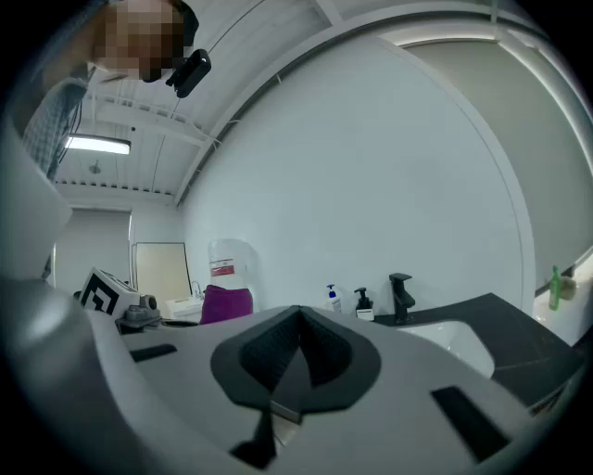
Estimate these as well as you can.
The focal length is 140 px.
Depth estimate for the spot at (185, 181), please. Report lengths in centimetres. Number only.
204.8
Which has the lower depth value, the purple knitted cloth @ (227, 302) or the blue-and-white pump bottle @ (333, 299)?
purple knitted cloth
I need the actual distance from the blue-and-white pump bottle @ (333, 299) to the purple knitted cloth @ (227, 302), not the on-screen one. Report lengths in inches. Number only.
20.9
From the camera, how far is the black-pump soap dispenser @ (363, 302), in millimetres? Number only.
531
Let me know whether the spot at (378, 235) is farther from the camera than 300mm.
Yes
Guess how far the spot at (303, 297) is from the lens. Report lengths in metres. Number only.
0.749
